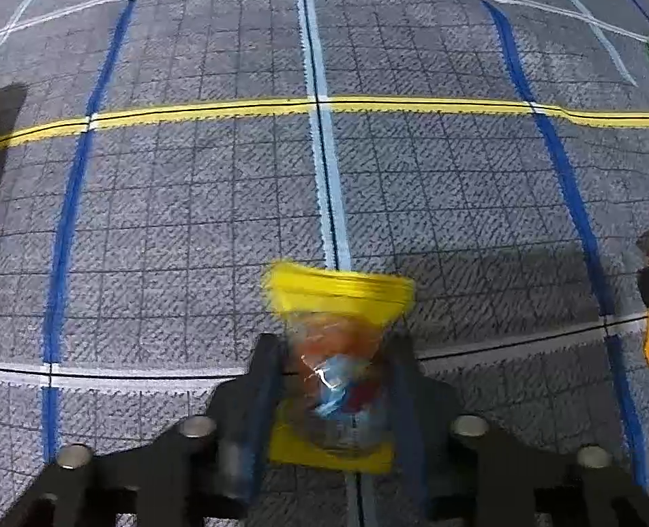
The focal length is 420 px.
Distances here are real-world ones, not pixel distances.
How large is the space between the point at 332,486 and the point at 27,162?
0.589ft

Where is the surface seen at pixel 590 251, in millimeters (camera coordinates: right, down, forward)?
(109, -3, 148)

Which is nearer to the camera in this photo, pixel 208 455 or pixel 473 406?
pixel 208 455

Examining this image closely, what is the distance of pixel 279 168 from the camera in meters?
0.155

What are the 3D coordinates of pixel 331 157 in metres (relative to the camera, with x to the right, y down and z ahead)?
(0.003, -0.041, 0.158)

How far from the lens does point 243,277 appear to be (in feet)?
0.453

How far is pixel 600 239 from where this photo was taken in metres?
0.150

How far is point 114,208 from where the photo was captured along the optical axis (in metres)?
0.145

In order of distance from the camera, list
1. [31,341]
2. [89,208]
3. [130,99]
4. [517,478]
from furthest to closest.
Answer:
[130,99] → [89,208] → [31,341] → [517,478]

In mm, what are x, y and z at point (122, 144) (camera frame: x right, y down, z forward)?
(-85, -49, 156)

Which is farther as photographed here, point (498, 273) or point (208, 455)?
point (498, 273)

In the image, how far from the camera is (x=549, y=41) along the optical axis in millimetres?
183

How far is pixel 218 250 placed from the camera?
0.464 ft

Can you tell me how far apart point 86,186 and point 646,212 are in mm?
249

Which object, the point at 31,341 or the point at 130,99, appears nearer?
the point at 31,341

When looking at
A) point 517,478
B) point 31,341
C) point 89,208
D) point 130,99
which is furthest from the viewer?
point 130,99

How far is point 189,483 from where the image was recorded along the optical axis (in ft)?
0.212

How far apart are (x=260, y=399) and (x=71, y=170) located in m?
0.129

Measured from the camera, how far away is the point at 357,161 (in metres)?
0.158

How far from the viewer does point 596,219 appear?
0.153 metres

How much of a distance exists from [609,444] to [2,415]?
22.2 centimetres

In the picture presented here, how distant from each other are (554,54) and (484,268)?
0.137 metres

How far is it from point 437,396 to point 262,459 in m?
0.041
